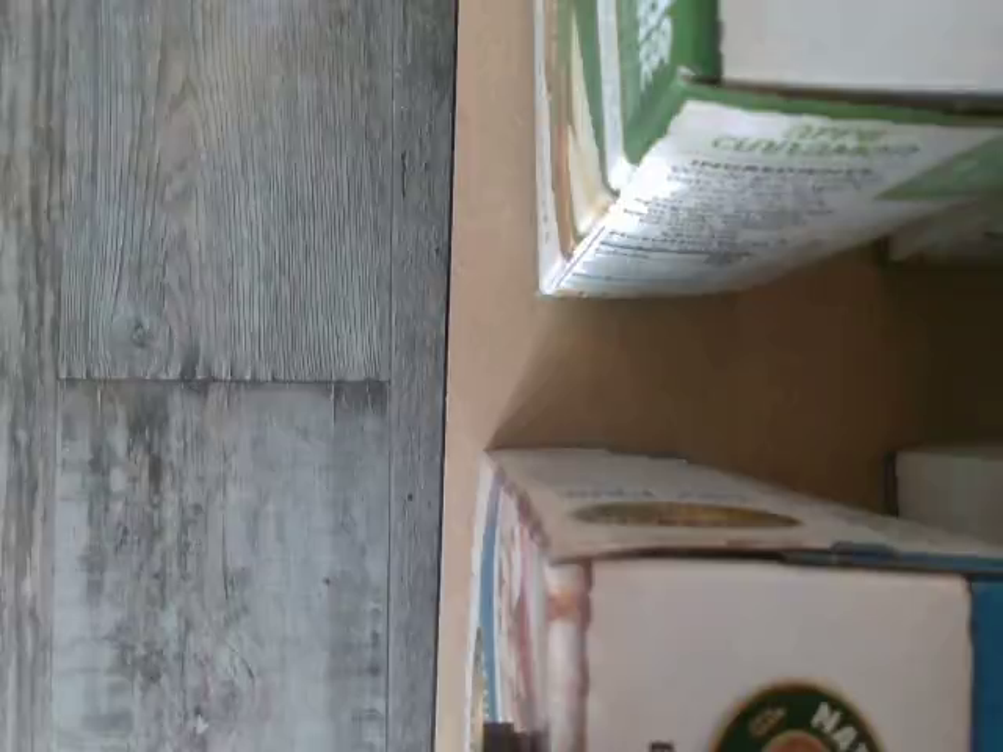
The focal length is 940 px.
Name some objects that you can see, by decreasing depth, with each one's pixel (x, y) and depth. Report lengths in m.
- white box: [953, 489]; 0.263 m
- green and white box: [685, 146]; 0.122 m
- white box: [854, 46]; 0.103 m
- green and white box: [629, 603]; 0.101 m

